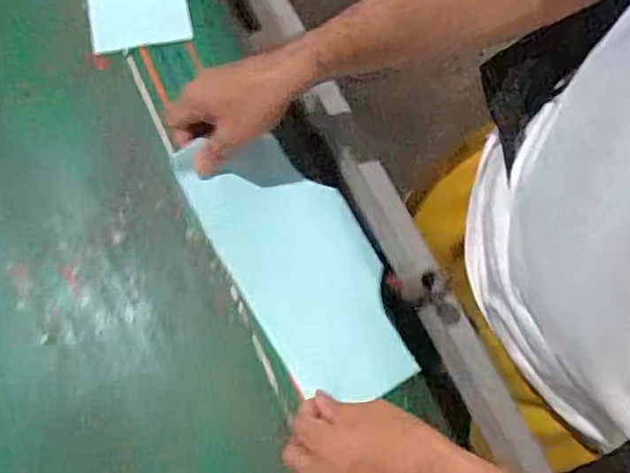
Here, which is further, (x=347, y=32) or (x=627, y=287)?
(x=347, y=32)

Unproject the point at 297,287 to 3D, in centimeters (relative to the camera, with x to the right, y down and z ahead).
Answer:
(-1.7, 4.7, 59.8)

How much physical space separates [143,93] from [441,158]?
12.45 inches

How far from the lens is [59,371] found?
1.849 feet

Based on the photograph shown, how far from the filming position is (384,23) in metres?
0.480

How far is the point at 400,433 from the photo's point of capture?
46.3 cm

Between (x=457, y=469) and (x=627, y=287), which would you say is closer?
(x=627, y=287)

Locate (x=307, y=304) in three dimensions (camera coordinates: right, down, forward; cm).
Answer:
(-0.8, 6.2, 59.5)

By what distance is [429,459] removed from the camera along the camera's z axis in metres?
0.450

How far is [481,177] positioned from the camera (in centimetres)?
61.7

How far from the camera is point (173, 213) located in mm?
580

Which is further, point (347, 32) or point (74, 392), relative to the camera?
point (74, 392)

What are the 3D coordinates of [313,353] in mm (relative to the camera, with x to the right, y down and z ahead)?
(-2, 105, 581)

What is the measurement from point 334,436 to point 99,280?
25.4 cm

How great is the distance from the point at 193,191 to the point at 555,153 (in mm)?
332

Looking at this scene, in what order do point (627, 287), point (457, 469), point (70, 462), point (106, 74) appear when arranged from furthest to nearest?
point (106, 74)
point (70, 462)
point (457, 469)
point (627, 287)

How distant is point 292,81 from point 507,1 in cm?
17.1

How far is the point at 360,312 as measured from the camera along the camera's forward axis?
23.59 inches

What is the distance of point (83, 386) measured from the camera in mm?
565

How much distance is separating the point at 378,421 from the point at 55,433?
0.286 metres

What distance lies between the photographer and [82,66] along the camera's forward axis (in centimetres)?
63.0

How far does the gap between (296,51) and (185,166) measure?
6.04 inches

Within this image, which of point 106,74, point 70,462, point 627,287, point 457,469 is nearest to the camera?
point 627,287
